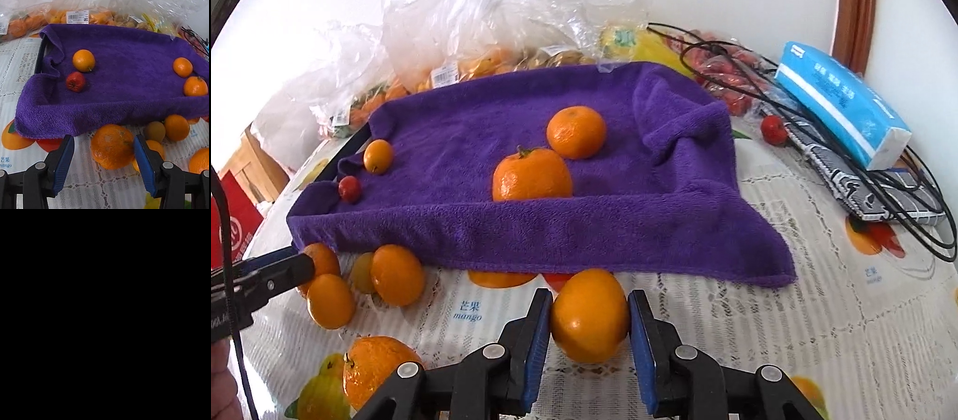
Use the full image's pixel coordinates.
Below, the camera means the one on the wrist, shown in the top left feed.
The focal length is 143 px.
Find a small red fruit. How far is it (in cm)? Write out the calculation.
Pixel: (75, 81)
Edges: (66, 78), (85, 85)
Apparent span = √((85 − 66)² + (85 − 78)²) = 20 px
True span ≈ 2.5 cm
Depth = focal length × true span ÷ apparent span = 143 × 2.5 ÷ 20 = 17.9 cm
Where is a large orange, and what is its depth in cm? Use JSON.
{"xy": [112, 146], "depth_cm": 11.2}
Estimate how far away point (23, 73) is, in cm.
19.2
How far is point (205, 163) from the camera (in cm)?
11.5
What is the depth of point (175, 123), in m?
0.150
